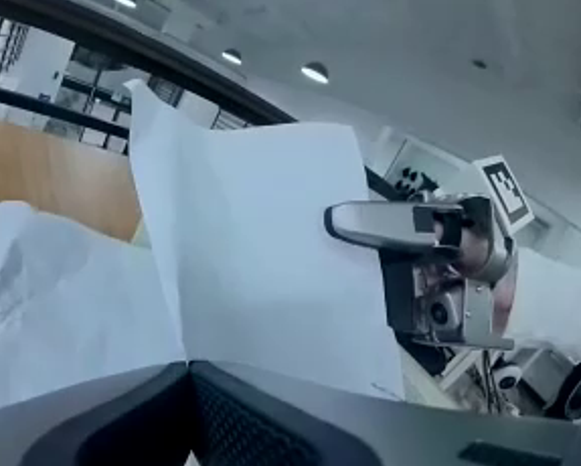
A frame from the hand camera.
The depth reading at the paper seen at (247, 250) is 7.2 inches.
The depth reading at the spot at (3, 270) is 6.1 inches.
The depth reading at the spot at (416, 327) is 10.2 inches.
